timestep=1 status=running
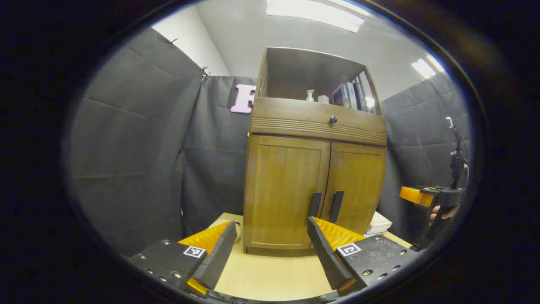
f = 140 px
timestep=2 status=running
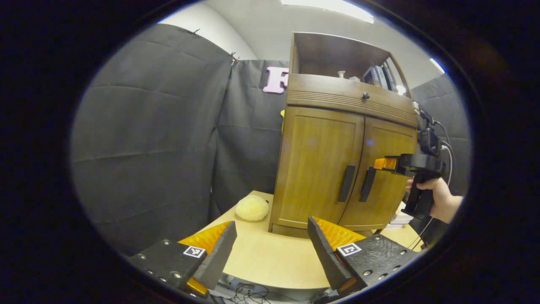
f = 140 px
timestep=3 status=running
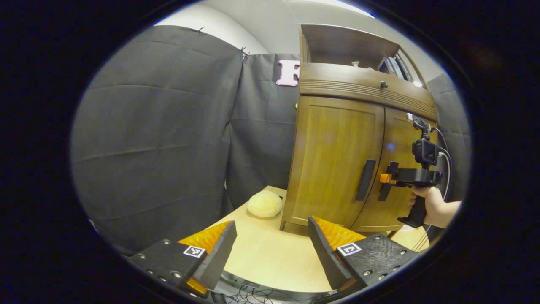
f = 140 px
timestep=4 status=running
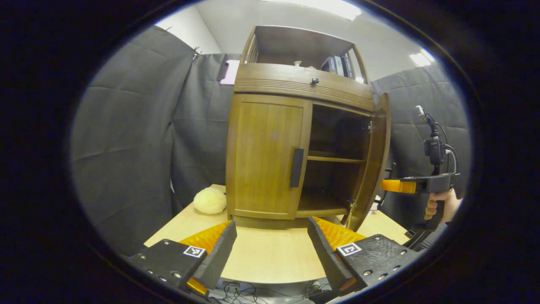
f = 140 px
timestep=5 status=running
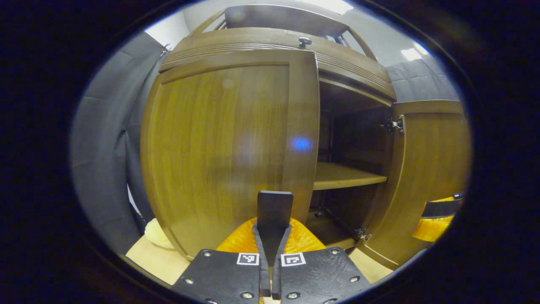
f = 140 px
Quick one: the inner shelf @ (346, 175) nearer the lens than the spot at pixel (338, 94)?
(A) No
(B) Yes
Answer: (A)
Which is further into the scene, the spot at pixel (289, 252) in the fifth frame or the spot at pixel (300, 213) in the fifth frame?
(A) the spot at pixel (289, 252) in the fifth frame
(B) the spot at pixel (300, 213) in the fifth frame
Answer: (B)
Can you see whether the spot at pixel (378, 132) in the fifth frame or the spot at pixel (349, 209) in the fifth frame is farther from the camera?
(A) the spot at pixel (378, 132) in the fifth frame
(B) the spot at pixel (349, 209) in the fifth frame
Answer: (B)
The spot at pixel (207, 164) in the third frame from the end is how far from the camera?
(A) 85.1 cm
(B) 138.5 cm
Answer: (A)
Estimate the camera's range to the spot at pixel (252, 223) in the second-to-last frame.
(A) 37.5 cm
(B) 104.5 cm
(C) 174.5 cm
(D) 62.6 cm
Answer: (D)
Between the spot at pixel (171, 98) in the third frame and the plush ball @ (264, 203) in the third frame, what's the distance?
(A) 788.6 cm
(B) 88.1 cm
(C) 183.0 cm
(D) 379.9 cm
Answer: (B)
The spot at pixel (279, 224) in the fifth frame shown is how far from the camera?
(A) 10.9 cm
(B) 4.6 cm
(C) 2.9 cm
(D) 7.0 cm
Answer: (A)
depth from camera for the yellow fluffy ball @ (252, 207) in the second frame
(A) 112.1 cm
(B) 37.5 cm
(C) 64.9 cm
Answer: (C)
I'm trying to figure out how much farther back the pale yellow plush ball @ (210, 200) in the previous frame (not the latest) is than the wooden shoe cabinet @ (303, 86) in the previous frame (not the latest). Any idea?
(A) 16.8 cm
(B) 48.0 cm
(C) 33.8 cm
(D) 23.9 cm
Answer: (A)
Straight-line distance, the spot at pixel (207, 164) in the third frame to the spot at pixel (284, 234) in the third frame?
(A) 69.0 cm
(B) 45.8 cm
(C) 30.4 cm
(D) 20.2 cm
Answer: (A)
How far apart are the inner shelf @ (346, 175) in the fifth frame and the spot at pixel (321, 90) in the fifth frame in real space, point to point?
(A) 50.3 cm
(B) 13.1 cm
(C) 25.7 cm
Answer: (C)
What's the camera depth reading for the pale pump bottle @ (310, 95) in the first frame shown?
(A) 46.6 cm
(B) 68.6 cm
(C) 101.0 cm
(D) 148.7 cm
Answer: (B)
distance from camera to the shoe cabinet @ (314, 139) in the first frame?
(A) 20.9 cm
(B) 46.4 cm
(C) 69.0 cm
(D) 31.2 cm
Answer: (B)
